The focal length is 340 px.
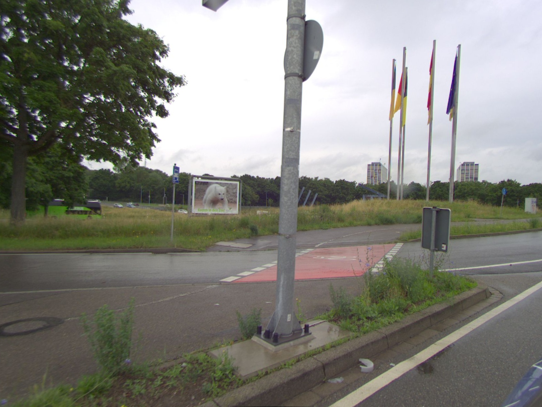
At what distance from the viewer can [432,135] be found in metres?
47.1

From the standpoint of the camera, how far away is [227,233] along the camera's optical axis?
51.9 feet

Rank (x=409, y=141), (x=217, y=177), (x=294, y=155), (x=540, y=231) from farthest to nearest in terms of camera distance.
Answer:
(x=217, y=177), (x=409, y=141), (x=540, y=231), (x=294, y=155)

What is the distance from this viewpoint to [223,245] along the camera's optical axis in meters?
13.3

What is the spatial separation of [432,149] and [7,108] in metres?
40.0

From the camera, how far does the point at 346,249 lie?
41.5 ft

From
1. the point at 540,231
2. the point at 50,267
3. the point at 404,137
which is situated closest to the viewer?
the point at 50,267

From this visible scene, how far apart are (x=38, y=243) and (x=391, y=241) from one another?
45.8 ft

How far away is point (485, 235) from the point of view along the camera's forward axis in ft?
56.9

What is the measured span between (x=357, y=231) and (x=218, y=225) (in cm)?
733

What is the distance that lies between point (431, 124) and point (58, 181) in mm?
53652

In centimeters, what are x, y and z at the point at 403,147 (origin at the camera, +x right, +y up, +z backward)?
(1900, 768, -4784)

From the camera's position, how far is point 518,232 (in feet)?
62.1

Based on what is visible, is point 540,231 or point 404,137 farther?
point 404,137

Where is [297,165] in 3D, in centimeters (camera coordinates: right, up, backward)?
(26, 35, -327)

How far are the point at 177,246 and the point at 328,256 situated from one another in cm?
547

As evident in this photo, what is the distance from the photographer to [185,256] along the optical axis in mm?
10421

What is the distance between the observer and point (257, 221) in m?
18.8

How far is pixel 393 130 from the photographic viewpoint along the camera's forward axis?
149 ft

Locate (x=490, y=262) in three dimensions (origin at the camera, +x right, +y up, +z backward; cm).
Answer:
(582, -150, -890)

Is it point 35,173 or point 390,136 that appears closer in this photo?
point 390,136

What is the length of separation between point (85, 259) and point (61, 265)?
125 centimetres
